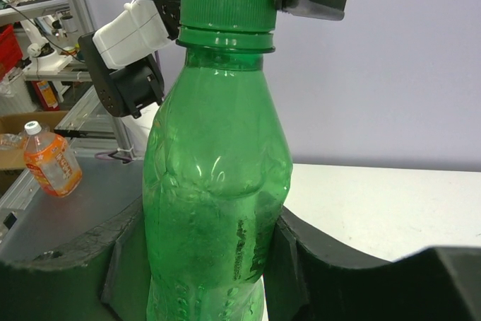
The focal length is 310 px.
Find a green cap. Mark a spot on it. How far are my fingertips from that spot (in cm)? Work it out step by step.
Where the fingertips would meet: at (207, 200), depth ≈ 14.9 cm
Green cap: at (227, 19), depth ≈ 8.7 cm
Ahead = object depth − fingertip depth = 8.7 − 14.9 = -6.2 cm
Right of the fingertips ≈ 0.7 cm
Down from the fingertips ≈ -5.9 cm
Straight-line distance = √(ahead² + right² + down²) = √((-6.2)² + 0.7² + (-5.9)²) = 8.6 cm
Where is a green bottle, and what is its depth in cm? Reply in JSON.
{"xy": [219, 165], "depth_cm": 9.5}
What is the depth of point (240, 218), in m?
0.101
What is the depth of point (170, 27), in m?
0.300
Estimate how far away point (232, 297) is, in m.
0.116
